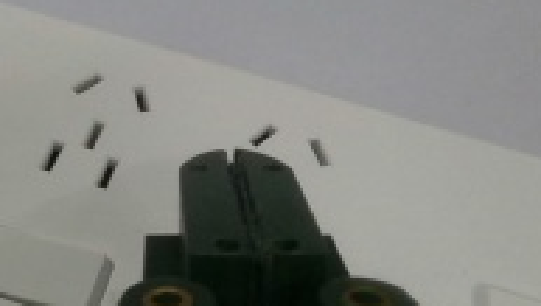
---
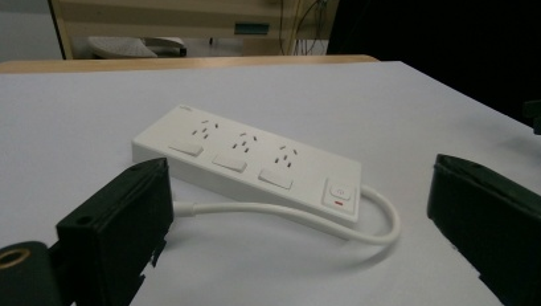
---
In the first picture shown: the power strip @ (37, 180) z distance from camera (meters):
0.123
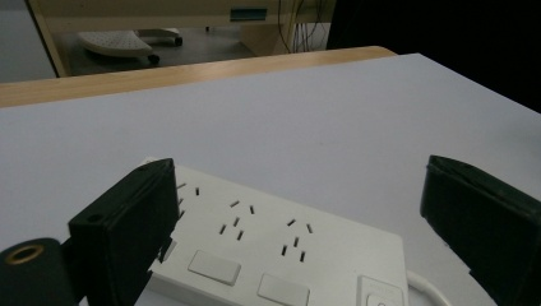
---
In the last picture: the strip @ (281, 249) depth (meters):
0.183
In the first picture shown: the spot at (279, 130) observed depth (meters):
0.149
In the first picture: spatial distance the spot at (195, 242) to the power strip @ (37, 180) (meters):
0.059
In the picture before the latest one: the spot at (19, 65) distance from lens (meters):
0.419
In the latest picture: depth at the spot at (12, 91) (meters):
0.343
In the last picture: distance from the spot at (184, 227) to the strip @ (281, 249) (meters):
0.066
